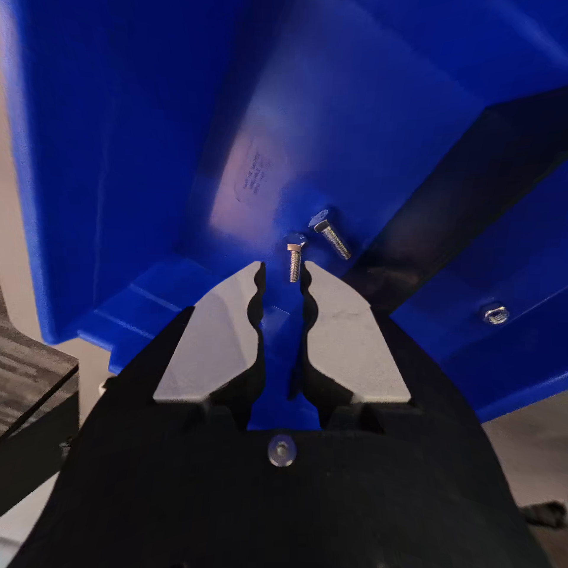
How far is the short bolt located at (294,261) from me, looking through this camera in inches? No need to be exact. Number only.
7
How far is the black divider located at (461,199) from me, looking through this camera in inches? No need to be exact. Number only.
4
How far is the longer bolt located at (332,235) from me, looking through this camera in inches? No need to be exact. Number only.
6
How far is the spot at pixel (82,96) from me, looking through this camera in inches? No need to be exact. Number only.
3
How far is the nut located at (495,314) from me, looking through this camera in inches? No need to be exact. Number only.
7
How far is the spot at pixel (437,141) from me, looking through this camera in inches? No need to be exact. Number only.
5
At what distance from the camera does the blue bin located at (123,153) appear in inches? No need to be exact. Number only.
4
